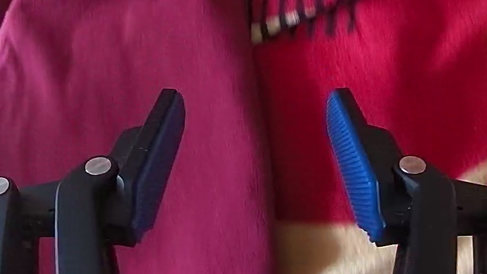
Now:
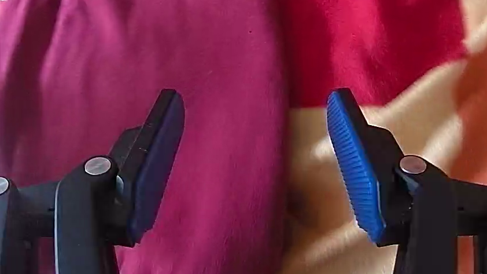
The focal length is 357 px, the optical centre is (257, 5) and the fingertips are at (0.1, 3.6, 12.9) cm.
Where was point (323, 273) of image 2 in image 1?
out of view
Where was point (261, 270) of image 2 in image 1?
out of view
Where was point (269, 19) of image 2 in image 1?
[245, 99]
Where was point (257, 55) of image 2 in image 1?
[231, 154]
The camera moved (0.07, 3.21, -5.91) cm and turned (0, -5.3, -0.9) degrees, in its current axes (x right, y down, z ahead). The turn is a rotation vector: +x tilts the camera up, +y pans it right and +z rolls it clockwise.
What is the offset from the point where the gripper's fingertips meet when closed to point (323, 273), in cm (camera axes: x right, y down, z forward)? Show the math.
Match in image 1: out of view, so can't triangulate
Depth ≈ 12.6 cm
Right of the camera ≈ 3.0 cm
Down from the camera ≈ 12.1 cm
From the fingertips = (right, down, depth) - fingertips = (3.0, 12.1, 12.6) - (0.1, 3.6, 12.9) = (2.9, 8.5, -0.3) cm
Is that point where the fingertips would close? no
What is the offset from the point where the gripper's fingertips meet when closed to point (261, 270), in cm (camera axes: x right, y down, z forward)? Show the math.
Match in image 1: out of view, so can't triangulate
Depth ≈ 12.8 cm
Right of the camera ≈ 0.2 cm
Down from the camera ≈ 11.9 cm
From the fingertips = (right, down, depth) - fingertips = (0.2, 11.9, 12.8) - (0.1, 3.6, 12.9) = (0.1, 8.3, -0.1) cm
Is that point where the fingertips would close? no
